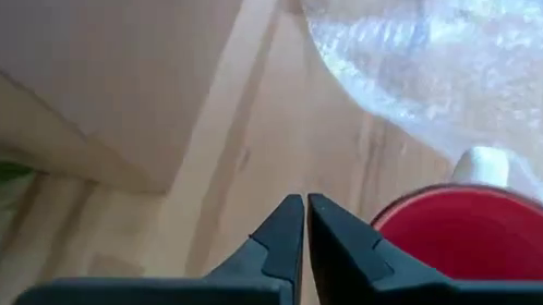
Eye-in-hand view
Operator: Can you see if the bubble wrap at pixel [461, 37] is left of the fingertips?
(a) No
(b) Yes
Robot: a
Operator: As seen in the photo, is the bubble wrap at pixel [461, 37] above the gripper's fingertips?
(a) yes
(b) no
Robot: a
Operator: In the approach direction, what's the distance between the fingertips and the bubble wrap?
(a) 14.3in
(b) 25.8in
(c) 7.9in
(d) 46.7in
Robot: c
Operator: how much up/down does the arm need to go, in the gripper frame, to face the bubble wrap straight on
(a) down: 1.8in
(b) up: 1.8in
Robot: b
